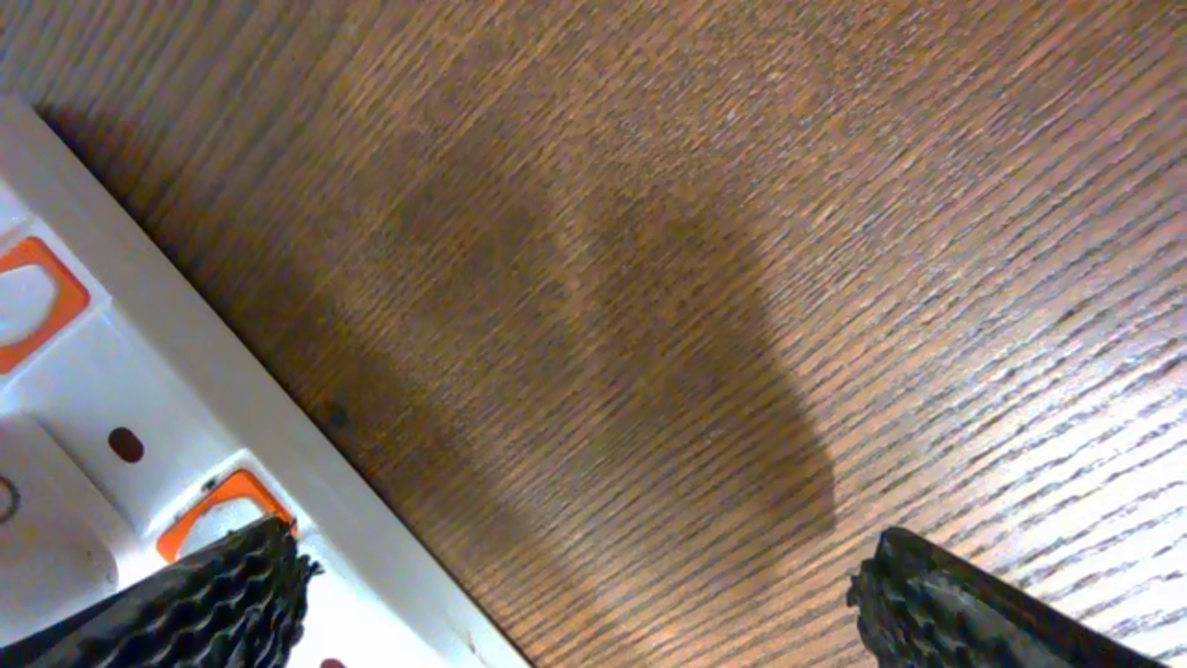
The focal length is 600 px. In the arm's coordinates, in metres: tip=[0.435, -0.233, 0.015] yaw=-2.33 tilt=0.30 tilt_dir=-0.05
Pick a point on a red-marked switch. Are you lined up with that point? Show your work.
Red-marked switch: at (210, 505)
Where the gripper would land: (612, 485)
Error right in the image ≈ -0.069 m
Error up in the image ≈ 0.001 m
Image right, in the arm's axes = (cos(yaw), sin(yaw)) = (cos(-2.33), sin(-2.33)) = (-0.688, -0.725)
Image up, in the arm's axes = (-sin(yaw), cos(yaw)) = (0.725, -0.688)
Move = error right × image right + error up × image up = -0.069 × (-0.688, -0.725) + 0.001 × (0.725, -0.688) = (0.048, 0.049) m
Goal = tip + move = (0.435, -0.233) + (0.048, 0.049) = (0.483, -0.184) m
Distance to move = √(0.048² + 0.049²) = 0.069 m
Lined up (within 0.02 m)? 0.069 ≥ 0.02, so no
